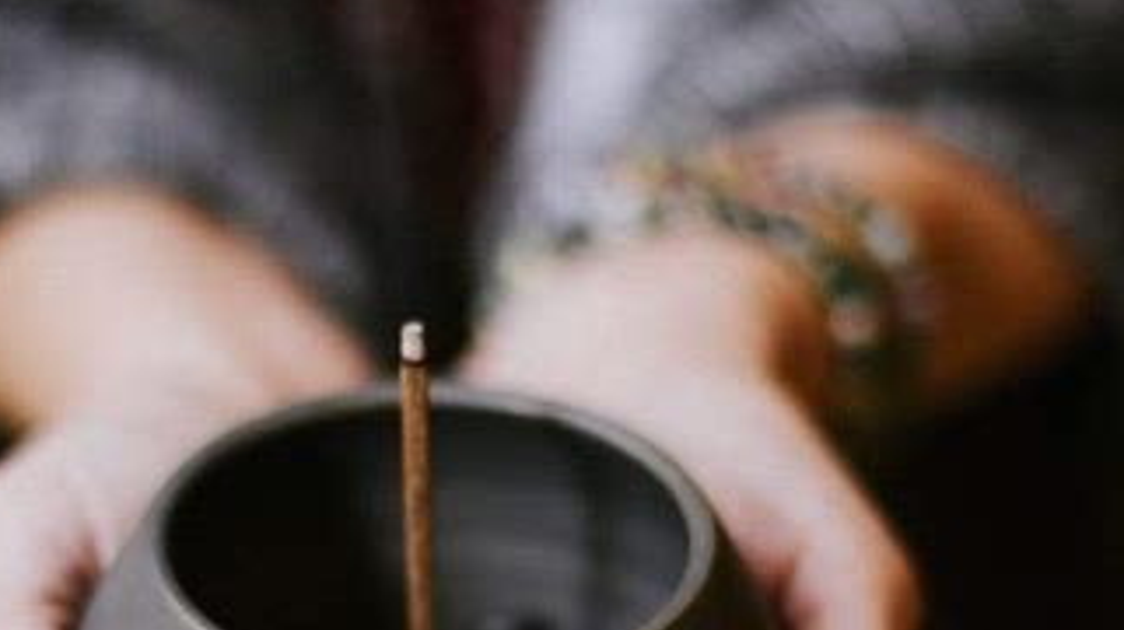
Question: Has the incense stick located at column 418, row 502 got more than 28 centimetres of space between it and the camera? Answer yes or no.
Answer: yes

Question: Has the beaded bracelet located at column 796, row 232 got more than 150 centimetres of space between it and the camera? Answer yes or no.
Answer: no

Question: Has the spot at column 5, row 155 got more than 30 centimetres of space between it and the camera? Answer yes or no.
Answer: yes

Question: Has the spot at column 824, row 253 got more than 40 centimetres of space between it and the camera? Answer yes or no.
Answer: yes

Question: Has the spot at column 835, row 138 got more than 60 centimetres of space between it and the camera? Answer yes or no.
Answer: yes

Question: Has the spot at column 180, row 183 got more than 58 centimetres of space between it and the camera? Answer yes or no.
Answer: yes

